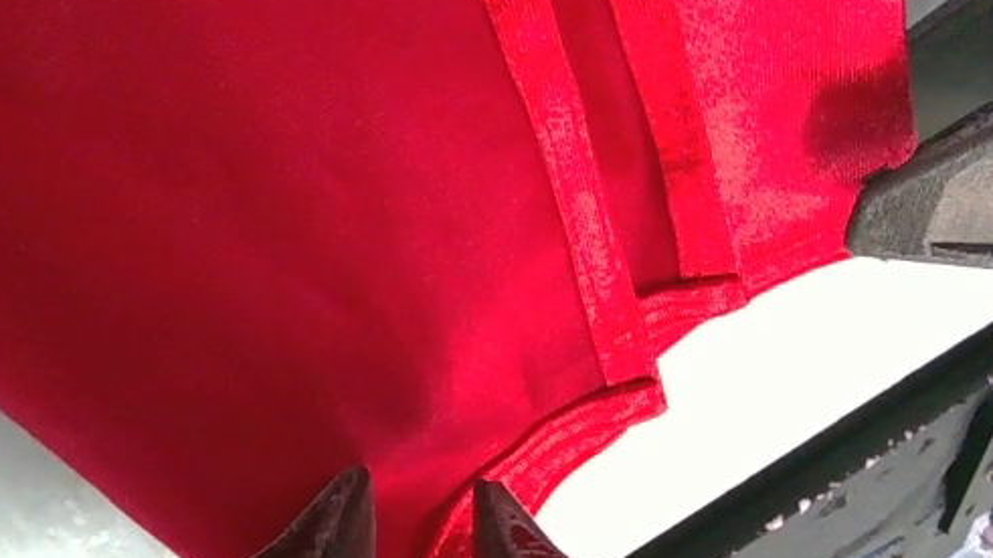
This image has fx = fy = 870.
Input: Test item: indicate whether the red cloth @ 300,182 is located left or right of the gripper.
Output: Left
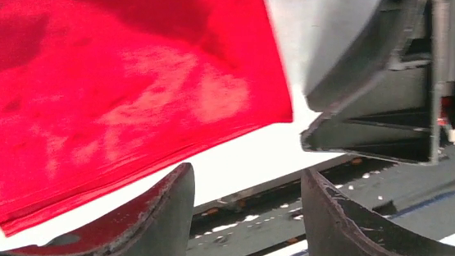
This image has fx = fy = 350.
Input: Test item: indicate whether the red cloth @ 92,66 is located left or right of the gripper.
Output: Left
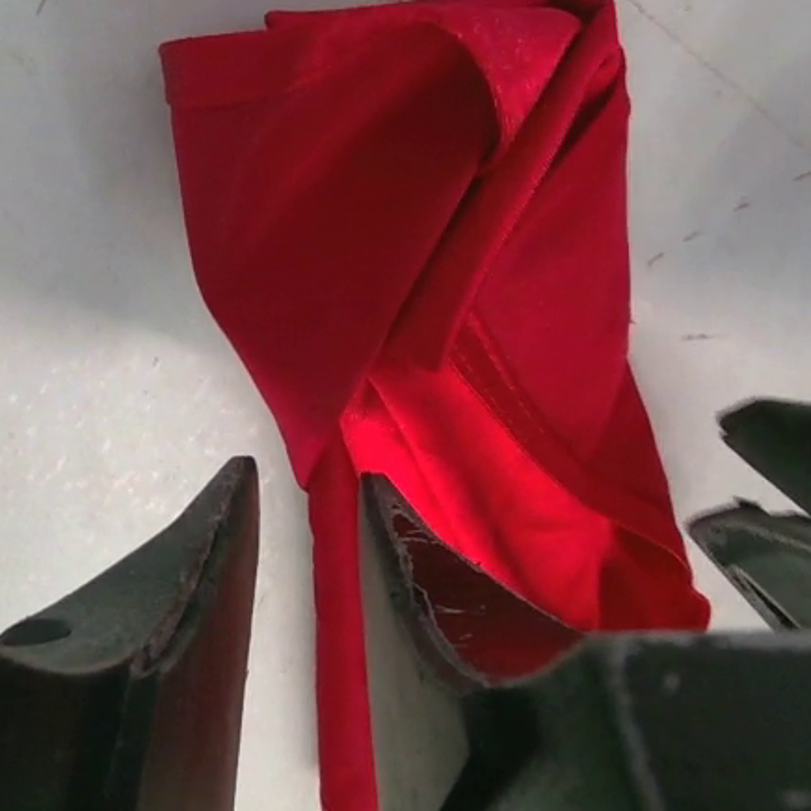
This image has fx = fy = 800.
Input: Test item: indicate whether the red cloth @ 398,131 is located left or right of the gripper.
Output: Right
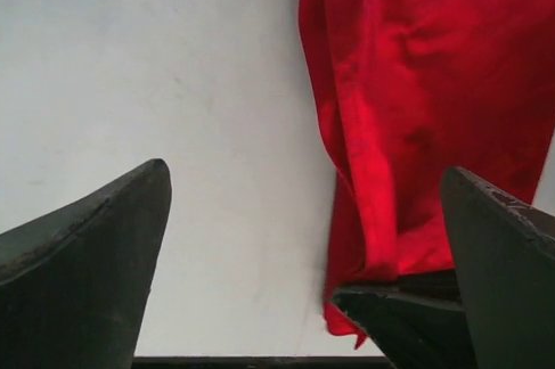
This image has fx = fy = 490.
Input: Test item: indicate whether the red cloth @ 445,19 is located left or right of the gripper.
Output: Right
